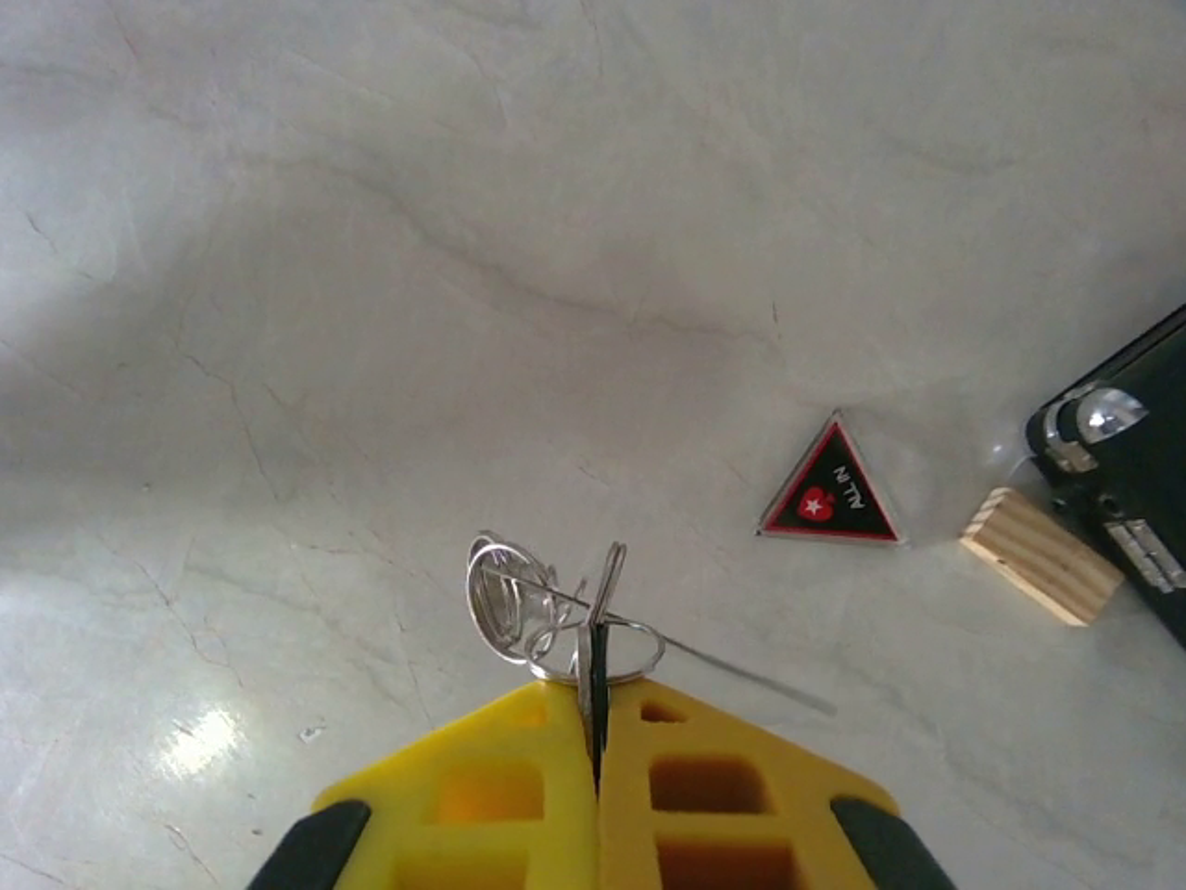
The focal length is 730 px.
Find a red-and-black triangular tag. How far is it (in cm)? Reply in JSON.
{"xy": [829, 499], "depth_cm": 32.2}
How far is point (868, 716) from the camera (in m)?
0.315
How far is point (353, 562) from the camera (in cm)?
33.0
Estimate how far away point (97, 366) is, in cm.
34.7
